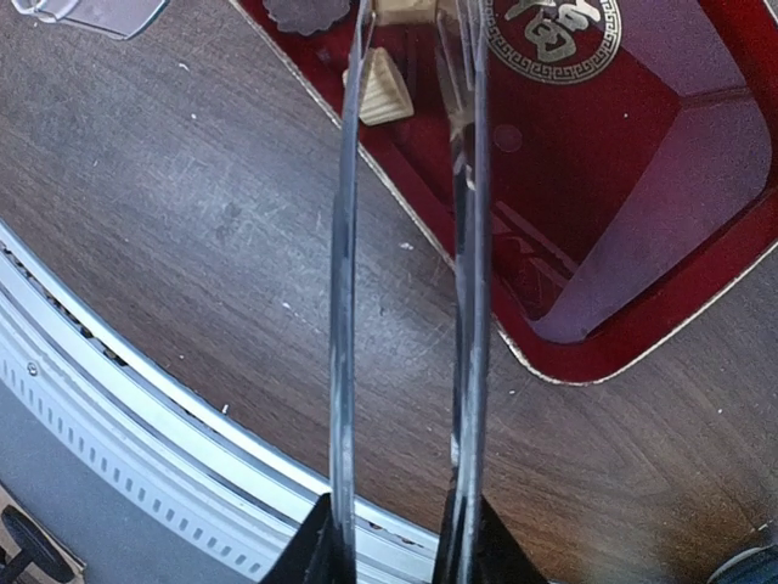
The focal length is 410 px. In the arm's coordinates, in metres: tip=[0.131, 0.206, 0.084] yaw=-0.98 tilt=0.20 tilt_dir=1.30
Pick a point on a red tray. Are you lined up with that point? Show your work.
Red tray: pixel (636, 106)
Where the gripper would land: (425, 374)
Offset right in the image ≈ 0.080 m
Offset up in the image ≈ 0.107 m
Image right, in the arm's axes = (cos(yaw), sin(yaw)) = (cos(-0.98), sin(-0.98)) = (0.557, -0.830)
Image up, in the arm's axes = (-sin(yaw), cos(yaw)) = (0.830, 0.557)
Move = offset right × image right + offset up × image up = 0.080 × (0.557, -0.830) + 0.107 × (0.830, 0.557) = (0.133, -0.007) m
Target = tip + move = (0.131, 0.206) + (0.133, -0.007) = (0.264, 0.199) m
Distance to move = √(0.133² + (-0.007)²) = 0.133 m
Lined up (within 0.02 m)? 0.133 ≥ 0.02, so no
